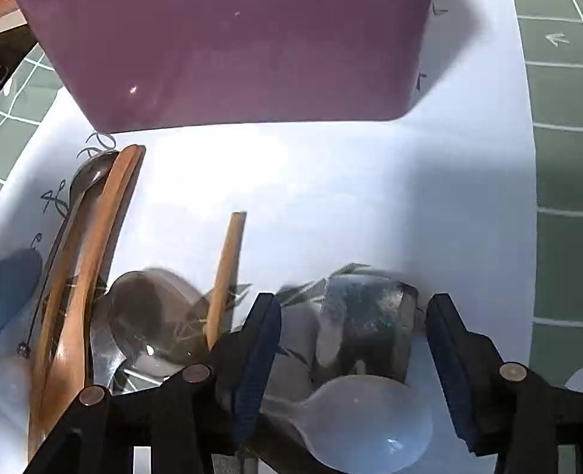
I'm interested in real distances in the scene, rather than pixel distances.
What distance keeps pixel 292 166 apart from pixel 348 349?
0.263 ft

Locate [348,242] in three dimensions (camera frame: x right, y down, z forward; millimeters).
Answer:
(21, 2, 138)

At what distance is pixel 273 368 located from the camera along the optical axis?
12.3 cm

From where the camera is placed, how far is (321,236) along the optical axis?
141 mm

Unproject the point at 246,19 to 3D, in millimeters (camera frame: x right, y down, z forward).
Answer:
(-20, -79, 119)

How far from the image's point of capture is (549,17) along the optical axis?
16.1cm

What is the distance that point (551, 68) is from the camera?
14.9 cm

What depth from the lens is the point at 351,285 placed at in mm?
128

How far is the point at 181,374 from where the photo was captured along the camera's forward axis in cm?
8.1

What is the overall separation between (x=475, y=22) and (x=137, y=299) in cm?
23.9

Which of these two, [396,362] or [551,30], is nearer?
[396,362]

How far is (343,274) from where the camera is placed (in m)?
0.133

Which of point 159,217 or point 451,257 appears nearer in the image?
point 451,257

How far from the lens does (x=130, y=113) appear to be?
0.562ft

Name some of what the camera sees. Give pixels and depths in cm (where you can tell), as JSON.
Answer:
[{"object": "white spoon", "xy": [373, 429]}, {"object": "metal spatula blade", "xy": [364, 328], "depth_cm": 11.9}]

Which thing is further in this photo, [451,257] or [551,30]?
[551,30]

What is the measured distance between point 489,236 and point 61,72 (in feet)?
0.708

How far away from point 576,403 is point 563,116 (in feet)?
0.474
